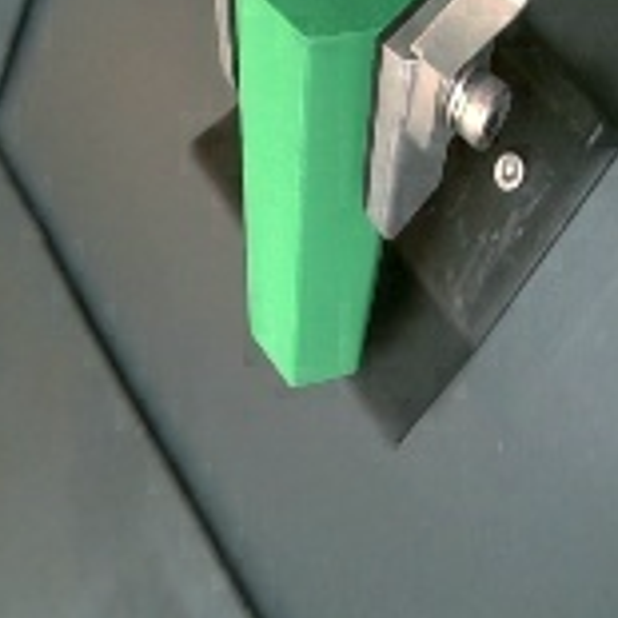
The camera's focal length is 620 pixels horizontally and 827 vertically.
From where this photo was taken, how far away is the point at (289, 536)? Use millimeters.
294 mm.
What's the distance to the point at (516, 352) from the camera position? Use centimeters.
22.8 cm.
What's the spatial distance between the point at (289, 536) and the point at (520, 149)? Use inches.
6.6 in.
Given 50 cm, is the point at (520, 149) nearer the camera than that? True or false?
True.
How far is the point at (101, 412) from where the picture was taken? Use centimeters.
32.7 cm.
